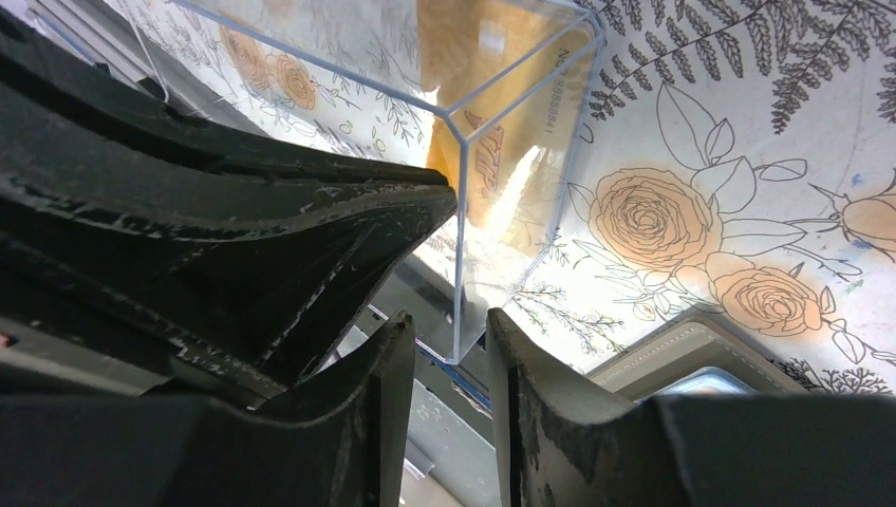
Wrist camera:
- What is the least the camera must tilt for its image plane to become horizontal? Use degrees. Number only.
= 59
